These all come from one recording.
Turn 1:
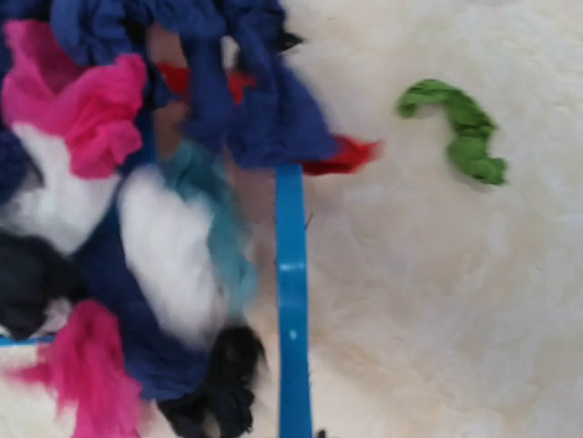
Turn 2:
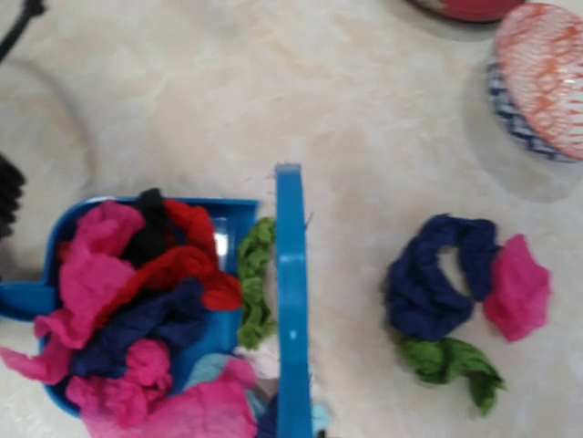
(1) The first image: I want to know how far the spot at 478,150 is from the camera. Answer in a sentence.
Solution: Seen from the camera, the spot at 478,150 lies at a depth of 9.4 in.
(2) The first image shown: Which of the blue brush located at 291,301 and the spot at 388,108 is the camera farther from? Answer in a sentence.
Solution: As for the blue brush located at 291,301 and the spot at 388,108, the farther away is the spot at 388,108.
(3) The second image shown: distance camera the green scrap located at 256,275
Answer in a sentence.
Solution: Seen from the camera, the green scrap located at 256,275 lies at a depth of 10.0 in.
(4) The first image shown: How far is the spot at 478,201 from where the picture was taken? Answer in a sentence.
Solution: The spot at 478,201 has a depth from the camera of 10.2 in.
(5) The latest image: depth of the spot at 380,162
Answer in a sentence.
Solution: From the lens, the spot at 380,162 is about 11.5 in away.
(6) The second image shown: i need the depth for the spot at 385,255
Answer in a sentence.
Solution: Looking through the camera, the spot at 385,255 is about 11.0 in away.
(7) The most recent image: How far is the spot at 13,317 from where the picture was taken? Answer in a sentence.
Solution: In camera coordinates, the spot at 13,317 has a depth of 8.5 in.
